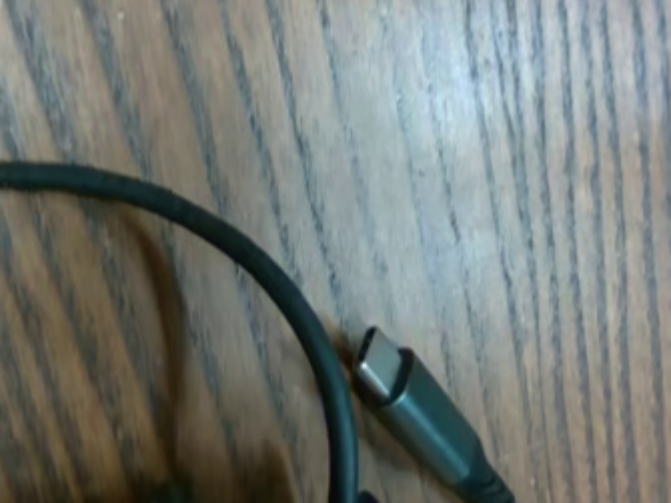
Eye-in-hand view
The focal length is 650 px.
Identify whichever of the spot at pixel (x=87, y=225) and the spot at pixel (x=435, y=343) lies farther from the camera. -> The spot at pixel (x=435, y=343).
Between the spot at pixel (x=1, y=337) and the spot at pixel (x=193, y=55), how far is it (inches)? Roughly is fine. -> 2 inches.
Find the distance between the spot at pixel (x=1, y=337) and the camera. [inches] Roughly is fine. -> 3 inches.
What is the depth value of the spot at pixel (x=193, y=55) (inches)? Roughly is fine. -> 4 inches.
camera to the spot at pixel (x=411, y=297) distance pls
[inches] Roughly is fine. -> 4 inches.
In this picture, how far from the camera is the spot at pixel (x=415, y=71) (inches)? Roughly is fine. -> 4 inches.
